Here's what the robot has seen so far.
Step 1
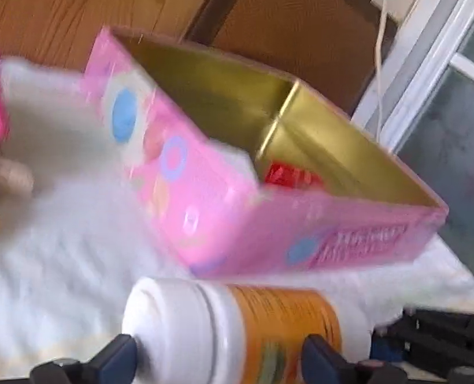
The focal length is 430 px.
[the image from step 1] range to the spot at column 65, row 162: 299mm.
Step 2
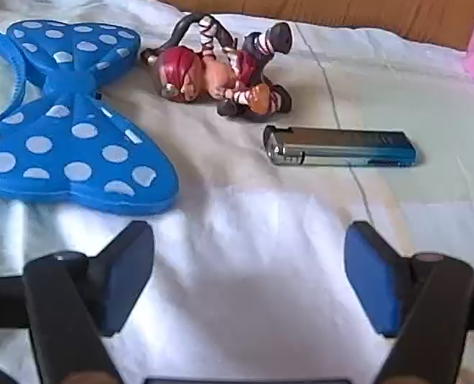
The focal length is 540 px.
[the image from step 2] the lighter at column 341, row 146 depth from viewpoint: 262mm.
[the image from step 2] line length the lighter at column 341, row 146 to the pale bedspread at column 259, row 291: 104mm.
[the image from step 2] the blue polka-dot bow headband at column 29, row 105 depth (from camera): 218mm.
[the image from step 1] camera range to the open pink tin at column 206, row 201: 251mm.
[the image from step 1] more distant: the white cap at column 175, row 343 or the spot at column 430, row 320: The spot at column 430, row 320.
